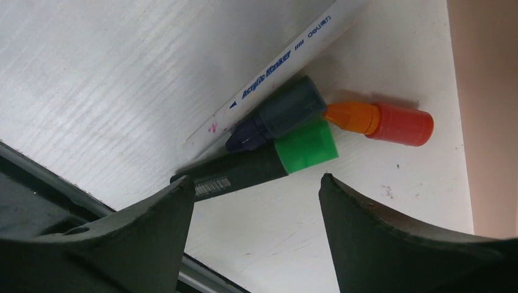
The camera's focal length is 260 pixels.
> Is the blue cap located at [295, 105] right of the gripper or left of it? Answer in JSON.
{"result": "right"}
> From the fingertips, how far forward (along the gripper axis) is the blue cap located at [295, 105]? Use millimetres. Answer in JSON.
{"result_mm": 19}
